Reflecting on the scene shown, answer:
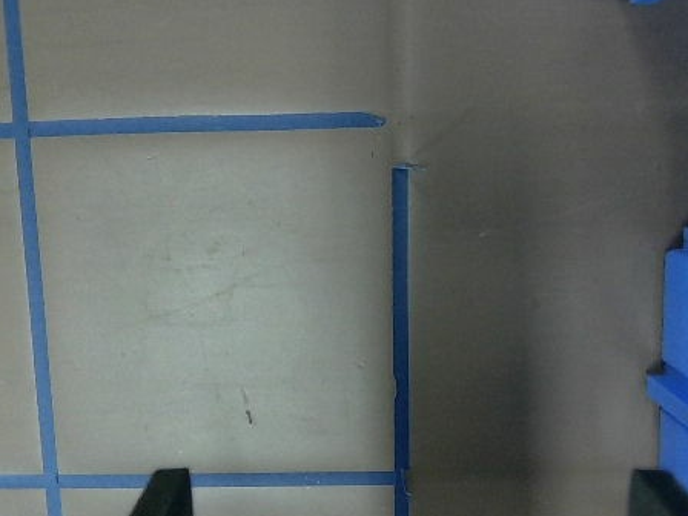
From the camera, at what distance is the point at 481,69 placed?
17.26 inches

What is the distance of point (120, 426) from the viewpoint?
1.571 feet

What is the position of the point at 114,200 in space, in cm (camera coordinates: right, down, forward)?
(-14.8, -3.7, 45.6)

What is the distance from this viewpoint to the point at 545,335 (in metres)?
0.463

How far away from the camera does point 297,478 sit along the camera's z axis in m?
0.482

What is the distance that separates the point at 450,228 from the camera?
45.3 centimetres

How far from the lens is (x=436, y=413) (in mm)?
472

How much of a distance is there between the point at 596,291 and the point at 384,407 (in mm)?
157

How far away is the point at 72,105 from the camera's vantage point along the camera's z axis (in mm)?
447

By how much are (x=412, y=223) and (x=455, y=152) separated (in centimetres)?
5.2

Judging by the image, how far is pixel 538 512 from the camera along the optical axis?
0.481 meters

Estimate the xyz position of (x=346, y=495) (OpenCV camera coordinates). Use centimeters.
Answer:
(0.2, 16.1, 48.2)

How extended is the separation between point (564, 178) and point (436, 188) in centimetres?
8.0

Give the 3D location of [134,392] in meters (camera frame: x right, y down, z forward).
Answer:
(-0.140, 0.090, 0.475)

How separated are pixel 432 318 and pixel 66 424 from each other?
0.256 m

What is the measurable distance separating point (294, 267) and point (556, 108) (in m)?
0.193

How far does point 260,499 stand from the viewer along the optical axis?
485 millimetres

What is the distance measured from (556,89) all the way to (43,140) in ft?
1.062
